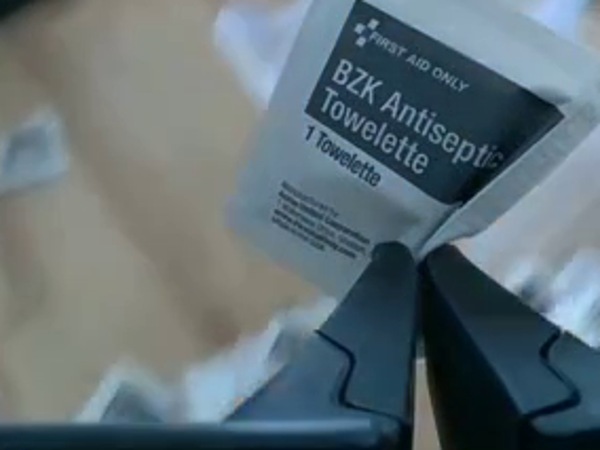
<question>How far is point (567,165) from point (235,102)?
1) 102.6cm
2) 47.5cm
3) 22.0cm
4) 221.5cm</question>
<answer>3) 22.0cm</answer>
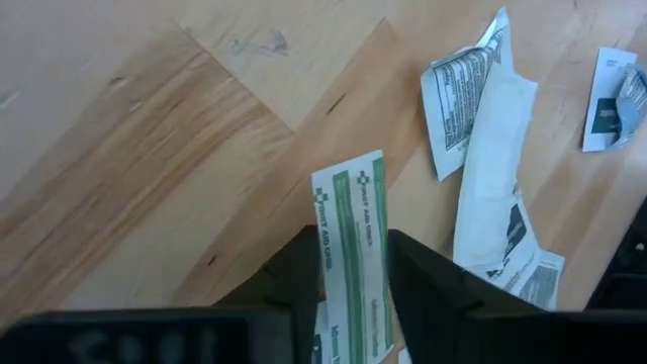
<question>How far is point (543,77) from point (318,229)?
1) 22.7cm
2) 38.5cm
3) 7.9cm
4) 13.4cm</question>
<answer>4) 13.4cm</answer>
